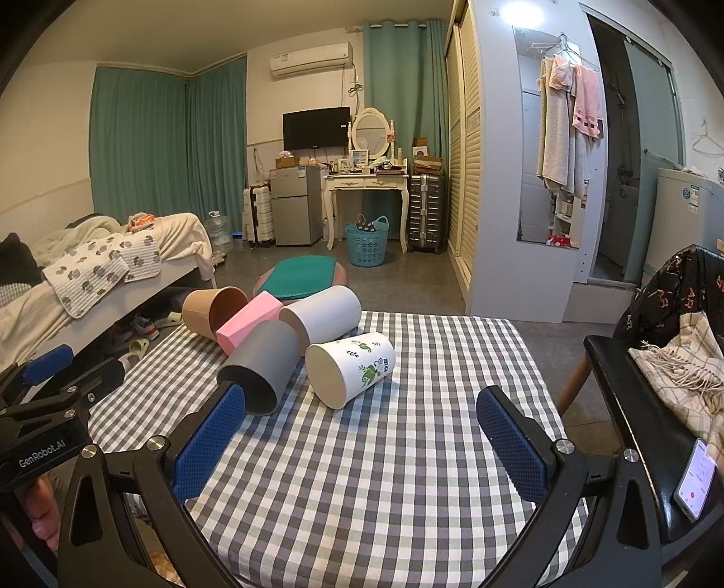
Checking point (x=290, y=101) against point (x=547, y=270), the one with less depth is point (x=547, y=270).
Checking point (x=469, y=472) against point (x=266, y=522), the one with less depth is point (x=266, y=522).
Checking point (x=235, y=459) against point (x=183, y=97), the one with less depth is point (x=235, y=459).
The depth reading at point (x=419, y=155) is 2.23 metres.
